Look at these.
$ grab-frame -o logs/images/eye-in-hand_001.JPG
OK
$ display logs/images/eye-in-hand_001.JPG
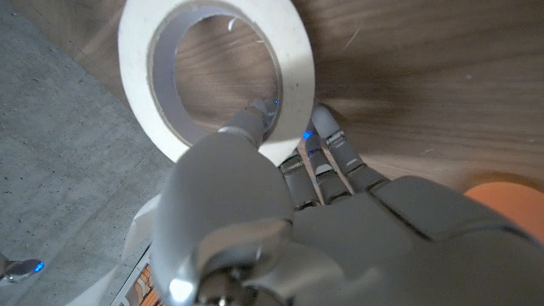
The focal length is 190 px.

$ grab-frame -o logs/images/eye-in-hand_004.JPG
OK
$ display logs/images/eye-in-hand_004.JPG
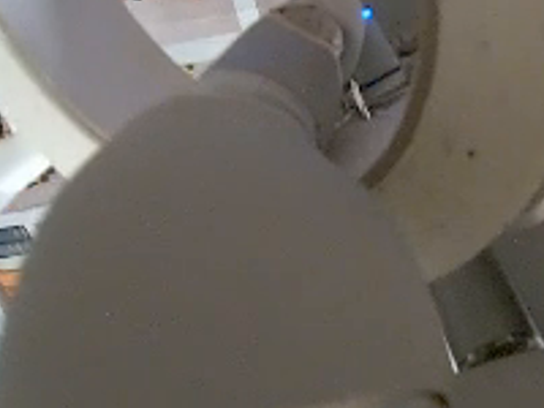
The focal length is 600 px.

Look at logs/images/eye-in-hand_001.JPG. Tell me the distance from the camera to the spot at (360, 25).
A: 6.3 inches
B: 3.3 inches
B
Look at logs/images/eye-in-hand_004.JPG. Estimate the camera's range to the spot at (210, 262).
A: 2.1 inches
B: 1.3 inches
A
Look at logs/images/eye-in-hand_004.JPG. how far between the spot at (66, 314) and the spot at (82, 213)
0.4 inches.
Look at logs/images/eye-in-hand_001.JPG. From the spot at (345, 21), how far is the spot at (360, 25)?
0.3 inches.
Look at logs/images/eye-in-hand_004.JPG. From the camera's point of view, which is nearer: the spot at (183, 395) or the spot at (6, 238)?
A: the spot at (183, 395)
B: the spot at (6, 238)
A
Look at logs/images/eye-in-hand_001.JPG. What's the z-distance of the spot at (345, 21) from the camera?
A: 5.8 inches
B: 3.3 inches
B
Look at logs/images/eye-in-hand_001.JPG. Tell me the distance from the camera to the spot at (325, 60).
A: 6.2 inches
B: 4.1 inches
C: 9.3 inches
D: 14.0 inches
B
